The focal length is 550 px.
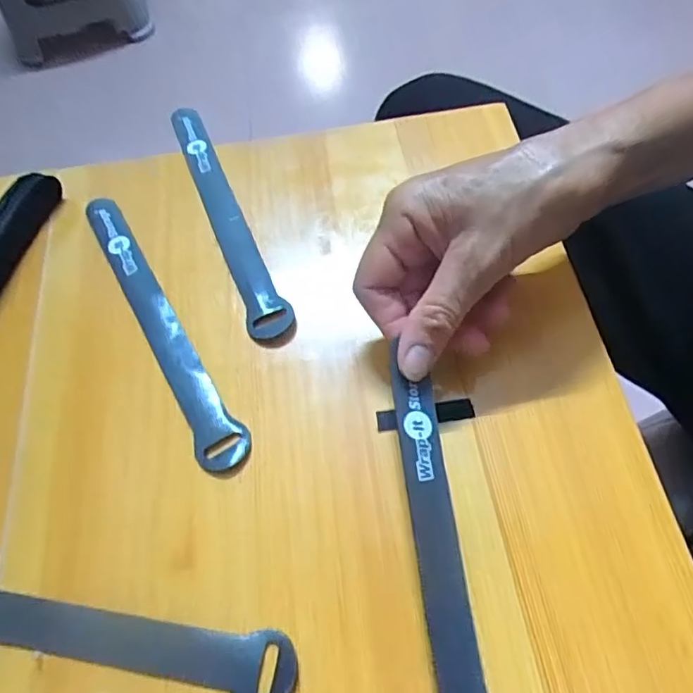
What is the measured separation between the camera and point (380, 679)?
221 mm

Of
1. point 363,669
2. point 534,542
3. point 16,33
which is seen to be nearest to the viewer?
point 363,669

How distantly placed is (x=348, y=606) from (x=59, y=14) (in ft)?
4.754

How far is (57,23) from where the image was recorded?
124.6 cm

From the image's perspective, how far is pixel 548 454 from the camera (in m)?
0.263

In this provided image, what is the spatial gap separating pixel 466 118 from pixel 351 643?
32.2 centimetres

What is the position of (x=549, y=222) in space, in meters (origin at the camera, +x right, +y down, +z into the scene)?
(0.085, -0.052, 0.233)

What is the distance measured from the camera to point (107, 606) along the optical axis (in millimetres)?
241

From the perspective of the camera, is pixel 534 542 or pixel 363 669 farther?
pixel 534 542

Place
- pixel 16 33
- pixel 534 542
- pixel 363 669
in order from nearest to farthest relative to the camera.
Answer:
pixel 363 669, pixel 534 542, pixel 16 33

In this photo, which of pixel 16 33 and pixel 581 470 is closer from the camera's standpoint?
pixel 581 470

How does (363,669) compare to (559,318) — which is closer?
(363,669)

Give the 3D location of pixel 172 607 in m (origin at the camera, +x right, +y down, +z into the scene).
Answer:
(-0.074, 0.112, 0.238)

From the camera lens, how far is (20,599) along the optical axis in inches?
9.58

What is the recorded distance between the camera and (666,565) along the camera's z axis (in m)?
0.242

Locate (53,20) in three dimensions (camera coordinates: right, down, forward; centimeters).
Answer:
(-65.6, -73.0, 124.1)

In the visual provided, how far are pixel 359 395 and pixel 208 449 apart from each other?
78 millimetres

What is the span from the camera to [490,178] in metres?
0.236

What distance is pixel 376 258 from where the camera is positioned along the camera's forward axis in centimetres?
25.7

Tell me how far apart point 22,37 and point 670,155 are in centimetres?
156.1

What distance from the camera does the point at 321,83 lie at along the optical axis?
2.498m

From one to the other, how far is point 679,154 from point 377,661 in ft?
0.863

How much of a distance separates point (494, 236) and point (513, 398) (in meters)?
0.203
